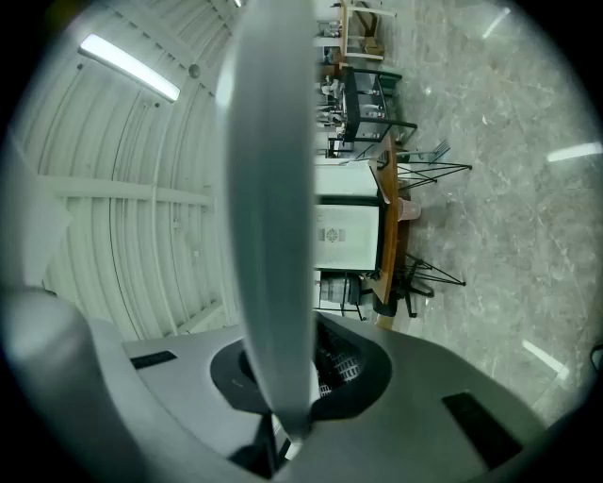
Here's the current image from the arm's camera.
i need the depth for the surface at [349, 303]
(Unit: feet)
9.2
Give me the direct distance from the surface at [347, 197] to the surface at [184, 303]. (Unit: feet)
7.3
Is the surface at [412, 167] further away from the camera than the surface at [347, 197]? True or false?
True
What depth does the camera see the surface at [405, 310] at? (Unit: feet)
4.9
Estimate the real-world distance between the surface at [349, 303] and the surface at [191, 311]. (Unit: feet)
9.3
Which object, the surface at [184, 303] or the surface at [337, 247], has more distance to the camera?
surface at [184, 303]
